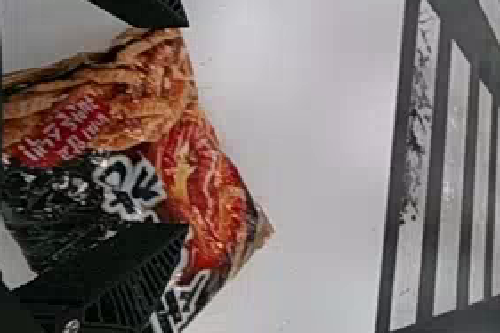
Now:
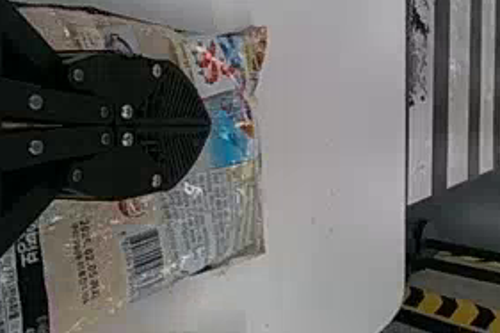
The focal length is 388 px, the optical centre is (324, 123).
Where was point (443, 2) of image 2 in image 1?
[440, 129]
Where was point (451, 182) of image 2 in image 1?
[437, 310]
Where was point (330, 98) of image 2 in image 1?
[313, 241]
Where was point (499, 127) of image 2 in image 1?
[491, 255]
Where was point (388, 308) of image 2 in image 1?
out of view
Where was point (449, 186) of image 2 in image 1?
[435, 314]
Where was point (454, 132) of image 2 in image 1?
[444, 256]
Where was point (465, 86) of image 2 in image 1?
[457, 209]
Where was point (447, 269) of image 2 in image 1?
out of view
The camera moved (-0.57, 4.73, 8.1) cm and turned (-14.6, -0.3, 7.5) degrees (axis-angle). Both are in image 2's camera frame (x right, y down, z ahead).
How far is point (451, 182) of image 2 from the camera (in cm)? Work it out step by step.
Match in image 1: (437, 310)
Lens distortion: small
Without the rotation = (437, 310) rotated by (14.6, 0.3, -7.5) degrees = (446, 185)
Disparity in x = 446 - 451 = -5 px, too small to triangulate
Depth ≈ 307.9 cm
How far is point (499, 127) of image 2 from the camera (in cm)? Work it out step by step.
Match in image 1: (491, 255)
Lens distortion: small
Without the rotation = (491, 255) rotated by (14.6, 0.3, -7.5) degrees = (495, 130)
Disparity in x = 495 - 499 = -4 px, too small to triangulate
Depth ≈ 441.3 cm
